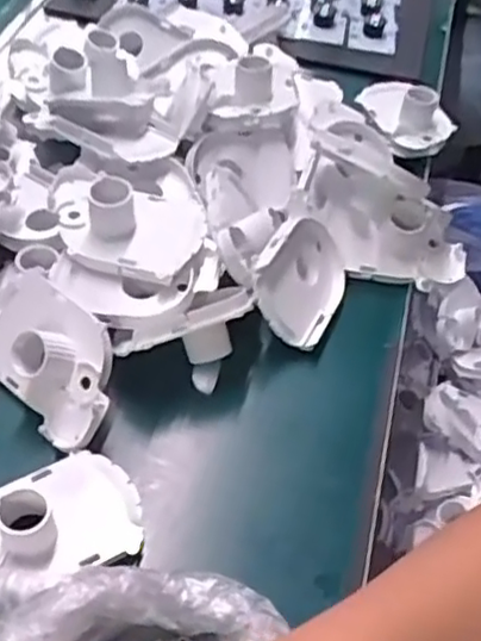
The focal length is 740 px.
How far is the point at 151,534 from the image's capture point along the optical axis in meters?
0.381

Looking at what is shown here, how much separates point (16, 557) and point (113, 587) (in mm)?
56

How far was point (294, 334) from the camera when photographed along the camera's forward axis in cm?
46.6

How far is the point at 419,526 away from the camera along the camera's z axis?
63.2 centimetres

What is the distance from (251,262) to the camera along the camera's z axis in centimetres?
45.5

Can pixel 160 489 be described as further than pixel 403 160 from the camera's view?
No

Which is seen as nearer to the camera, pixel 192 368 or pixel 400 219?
pixel 192 368

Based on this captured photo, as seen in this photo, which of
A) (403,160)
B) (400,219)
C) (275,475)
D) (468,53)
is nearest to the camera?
(275,475)

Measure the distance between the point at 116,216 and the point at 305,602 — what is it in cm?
24.5

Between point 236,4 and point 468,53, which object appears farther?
point 468,53

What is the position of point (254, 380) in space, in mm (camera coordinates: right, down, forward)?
(9, 40, 478)

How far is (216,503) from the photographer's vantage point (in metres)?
0.404

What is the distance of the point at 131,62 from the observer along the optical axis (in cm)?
65.8

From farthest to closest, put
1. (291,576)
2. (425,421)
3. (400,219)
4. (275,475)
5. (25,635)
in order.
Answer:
(425,421) → (400,219) → (275,475) → (291,576) → (25,635)

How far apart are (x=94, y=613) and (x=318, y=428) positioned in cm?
19.1

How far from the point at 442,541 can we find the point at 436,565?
0.056 feet

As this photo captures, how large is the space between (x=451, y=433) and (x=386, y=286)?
249 millimetres

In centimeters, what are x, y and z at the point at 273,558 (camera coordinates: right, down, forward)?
(1.8, 12.8, 38.4)

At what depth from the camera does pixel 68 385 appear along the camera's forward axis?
409mm

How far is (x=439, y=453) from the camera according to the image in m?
0.694

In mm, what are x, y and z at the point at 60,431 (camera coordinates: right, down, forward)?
(-100, 62, 406)

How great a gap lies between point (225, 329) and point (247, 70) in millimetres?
209

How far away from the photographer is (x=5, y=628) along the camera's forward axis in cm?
30.9
